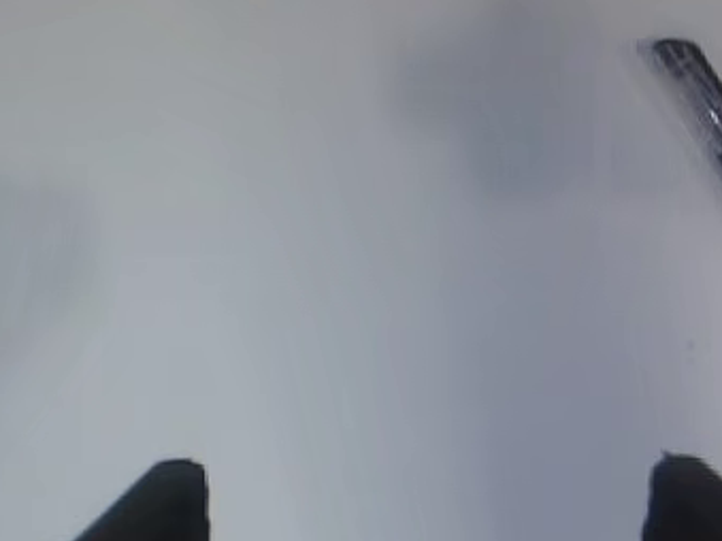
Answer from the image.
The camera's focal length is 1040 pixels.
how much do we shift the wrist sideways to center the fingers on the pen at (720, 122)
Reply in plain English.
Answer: I need to move sideways to line up with the pen at (720, 122), and the move is 9.2 cm to the right.
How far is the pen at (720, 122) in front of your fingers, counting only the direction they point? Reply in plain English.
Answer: Along the tool axis, the pen at (720, 122) sits beyond the tool tip by 21.2 cm.
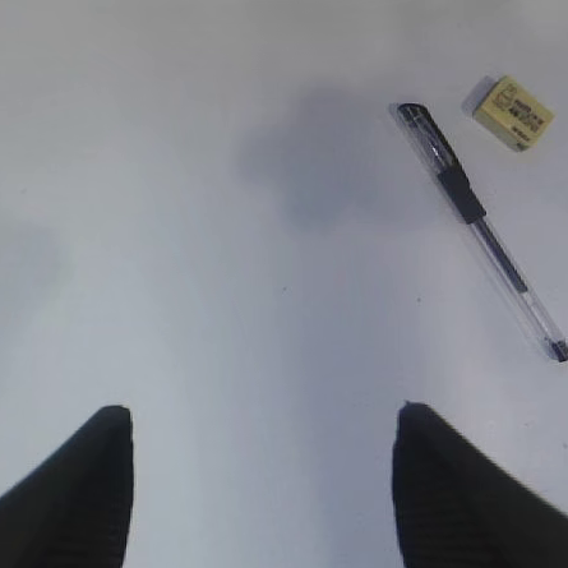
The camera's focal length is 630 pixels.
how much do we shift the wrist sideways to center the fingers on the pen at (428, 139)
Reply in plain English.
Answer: I need to move sideways to line up with the pen at (428, 139), and the move is 8.4 cm to the right.
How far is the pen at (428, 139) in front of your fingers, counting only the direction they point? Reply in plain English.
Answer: Along the tool axis, the pen at (428, 139) sits beyond the tool tip by 21.7 cm.
